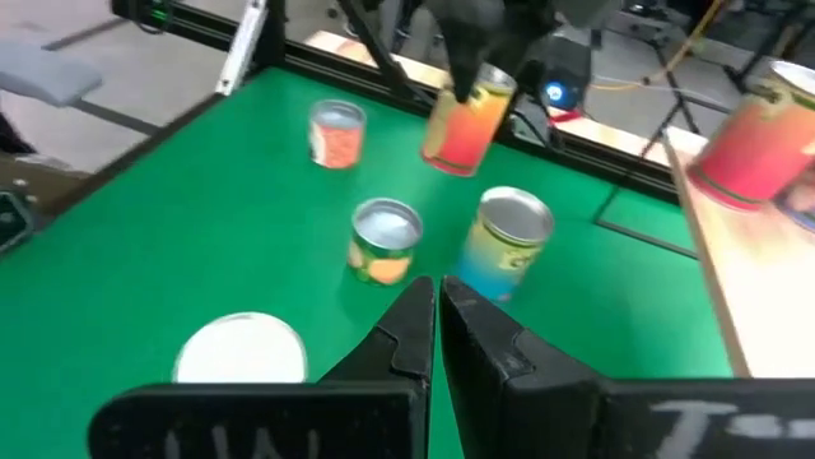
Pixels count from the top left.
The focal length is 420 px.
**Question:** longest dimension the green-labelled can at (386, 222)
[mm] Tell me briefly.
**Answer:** The span of the green-labelled can at (386, 222) along its longest direction is 80 mm.

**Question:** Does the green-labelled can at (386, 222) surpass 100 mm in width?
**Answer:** No.

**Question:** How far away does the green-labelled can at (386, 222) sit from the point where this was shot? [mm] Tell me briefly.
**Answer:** Along the camera's viewing axis, the green-labelled can at (386, 222) is 385 mm out.

